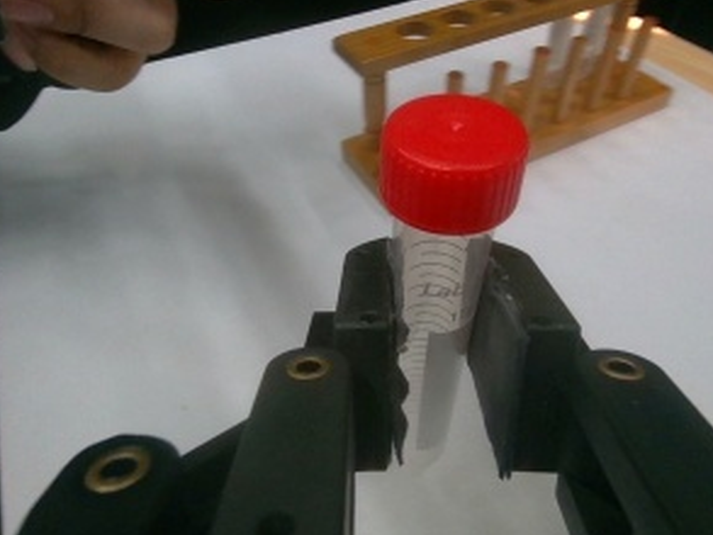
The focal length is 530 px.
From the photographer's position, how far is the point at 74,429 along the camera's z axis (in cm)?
23.7

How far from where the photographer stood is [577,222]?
30.5cm

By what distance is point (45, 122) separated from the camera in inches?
15.83

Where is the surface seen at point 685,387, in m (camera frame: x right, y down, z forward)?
(0.149, 0.055, 0.232)

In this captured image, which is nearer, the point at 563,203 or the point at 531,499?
the point at 531,499

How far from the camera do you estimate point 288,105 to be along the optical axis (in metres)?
0.40

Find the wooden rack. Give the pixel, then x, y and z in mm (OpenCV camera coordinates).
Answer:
[539,83], at (109, -110, 308)

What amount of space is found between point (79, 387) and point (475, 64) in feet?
1.20

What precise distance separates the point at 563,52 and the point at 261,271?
0.25 m

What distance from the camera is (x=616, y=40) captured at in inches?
12.94

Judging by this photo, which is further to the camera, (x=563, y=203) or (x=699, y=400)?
(x=563, y=203)

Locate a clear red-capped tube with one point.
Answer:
(451, 207)

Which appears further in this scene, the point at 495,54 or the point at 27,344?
the point at 495,54

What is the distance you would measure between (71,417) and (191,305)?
7.3cm

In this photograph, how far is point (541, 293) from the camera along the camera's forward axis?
3.17 inches

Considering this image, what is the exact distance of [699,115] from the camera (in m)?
0.37

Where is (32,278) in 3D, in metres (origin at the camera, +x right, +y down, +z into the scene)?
(-0.179, 0.006, 0.299)

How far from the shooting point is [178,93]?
421 millimetres

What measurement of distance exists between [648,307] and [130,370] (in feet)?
0.84
